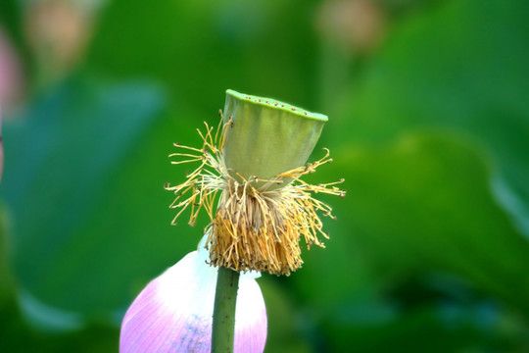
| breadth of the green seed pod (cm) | 3.8 |
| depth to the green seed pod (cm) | 46.9 |
